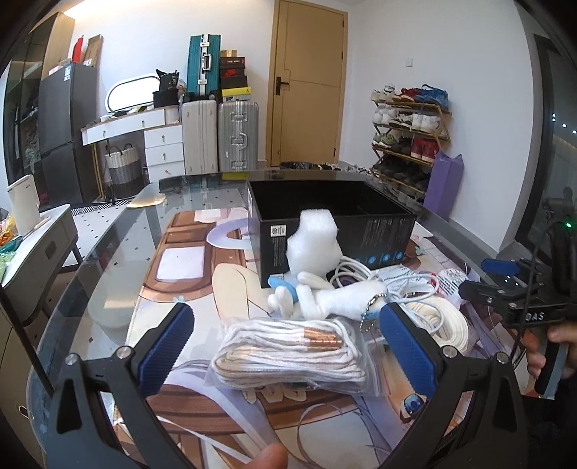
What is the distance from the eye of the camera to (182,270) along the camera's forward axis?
228 mm

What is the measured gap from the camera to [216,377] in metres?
0.13

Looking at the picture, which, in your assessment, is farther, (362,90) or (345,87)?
(345,87)

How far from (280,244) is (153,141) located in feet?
6.23

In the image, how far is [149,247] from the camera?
0.26 metres

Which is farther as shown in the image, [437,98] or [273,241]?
[437,98]

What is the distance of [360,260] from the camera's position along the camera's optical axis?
230mm

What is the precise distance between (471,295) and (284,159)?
254.1 centimetres

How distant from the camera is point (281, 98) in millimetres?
2066

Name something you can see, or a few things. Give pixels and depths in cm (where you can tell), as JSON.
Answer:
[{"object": "cream rope coil", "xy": [442, 321]}, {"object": "shoe rack", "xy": [408, 133]}, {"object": "coiled white cable", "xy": [364, 277]}, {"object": "white plush toy", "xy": [325, 296], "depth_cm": 15.6}, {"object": "open black box", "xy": [366, 236], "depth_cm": 21.4}]

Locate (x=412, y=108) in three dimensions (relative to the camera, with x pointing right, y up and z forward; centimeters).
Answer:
(95.0, 100.1, 127.7)

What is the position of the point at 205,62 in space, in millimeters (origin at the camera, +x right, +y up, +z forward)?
(-675, 1454, 1295)

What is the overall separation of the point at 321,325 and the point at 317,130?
2661 millimetres

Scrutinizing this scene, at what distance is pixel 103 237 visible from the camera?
0.910 feet

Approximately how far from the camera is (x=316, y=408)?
0.378 feet

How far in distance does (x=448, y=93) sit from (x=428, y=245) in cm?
165.9

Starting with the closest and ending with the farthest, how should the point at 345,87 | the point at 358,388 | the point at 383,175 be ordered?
the point at 358,388 < the point at 383,175 < the point at 345,87

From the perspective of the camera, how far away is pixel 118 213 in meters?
1.33
